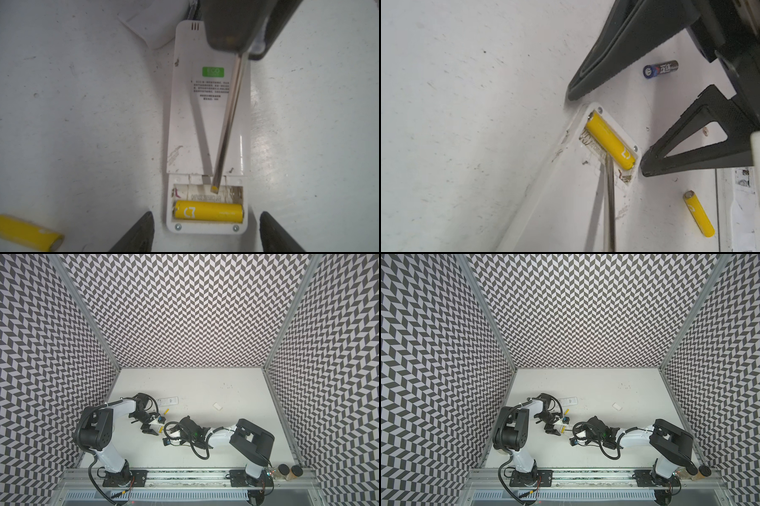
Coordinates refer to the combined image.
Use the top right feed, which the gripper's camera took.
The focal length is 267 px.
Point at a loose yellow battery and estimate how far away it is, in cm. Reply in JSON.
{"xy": [699, 213], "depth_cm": 22.5}
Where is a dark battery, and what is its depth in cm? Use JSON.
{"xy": [659, 69], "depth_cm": 22.6}
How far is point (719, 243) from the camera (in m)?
0.258
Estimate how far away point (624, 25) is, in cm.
12.1
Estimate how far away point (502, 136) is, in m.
0.131
